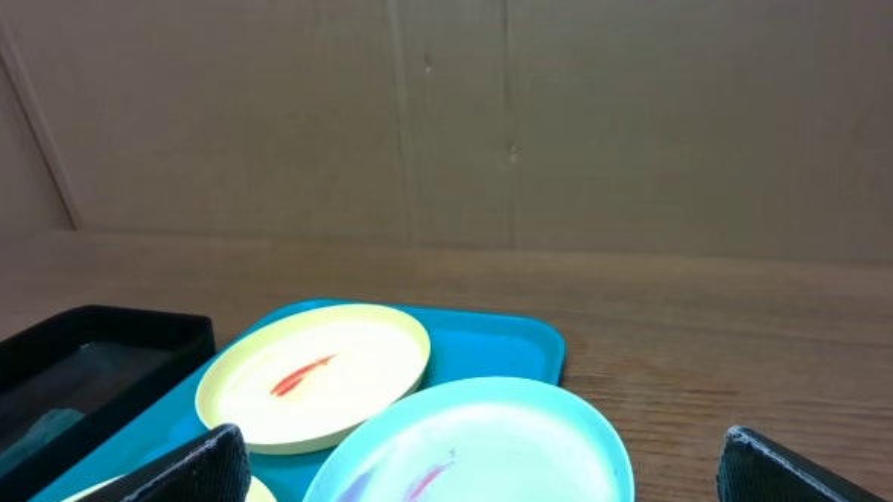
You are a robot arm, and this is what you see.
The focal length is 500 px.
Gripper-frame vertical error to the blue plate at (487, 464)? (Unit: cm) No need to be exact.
17 cm down
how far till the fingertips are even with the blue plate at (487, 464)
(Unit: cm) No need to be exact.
16 cm
